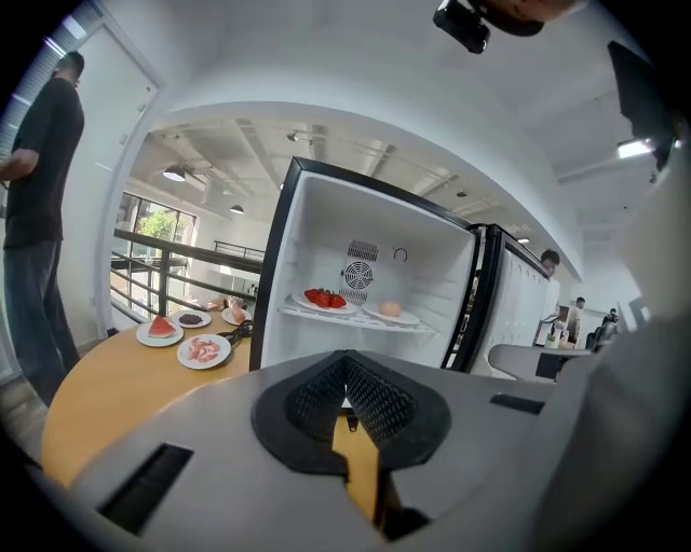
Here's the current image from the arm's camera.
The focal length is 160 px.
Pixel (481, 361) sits twenty-five centimetres from the camera.
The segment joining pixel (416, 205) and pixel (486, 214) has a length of four hundred sixty-five centimetres.
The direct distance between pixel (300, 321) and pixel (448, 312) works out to thirty-eight centimetres.
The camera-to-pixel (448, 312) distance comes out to thirty-two centimetres.
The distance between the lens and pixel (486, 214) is three hundred thirteen centimetres.
